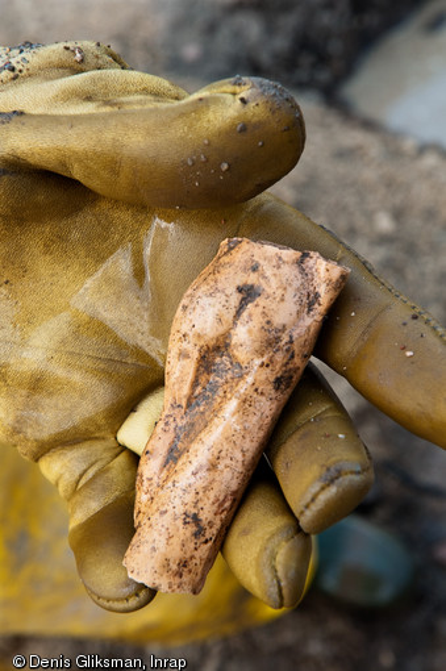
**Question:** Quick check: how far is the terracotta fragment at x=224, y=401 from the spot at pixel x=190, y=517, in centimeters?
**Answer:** 3

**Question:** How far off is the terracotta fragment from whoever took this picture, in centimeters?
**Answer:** 26

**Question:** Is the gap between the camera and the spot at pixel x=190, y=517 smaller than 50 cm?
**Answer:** Yep

